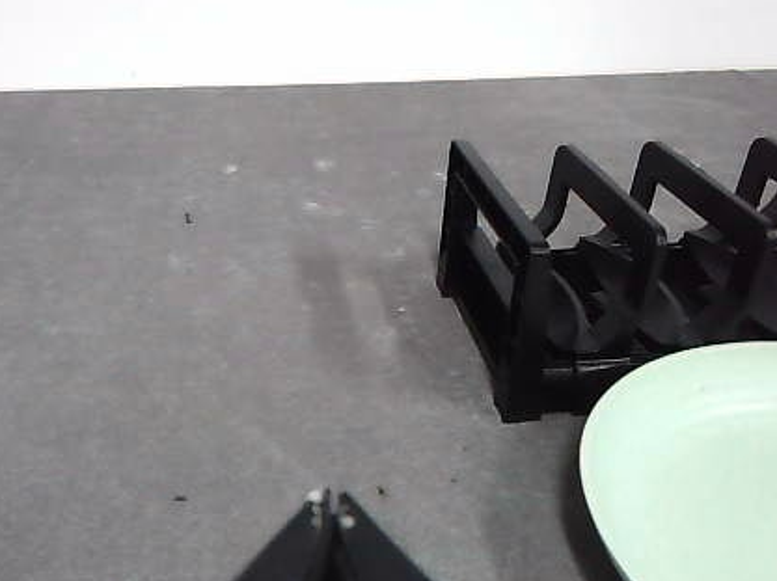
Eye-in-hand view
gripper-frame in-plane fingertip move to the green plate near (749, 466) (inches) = right: 6.2; down: 3.2
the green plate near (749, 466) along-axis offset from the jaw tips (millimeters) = 169
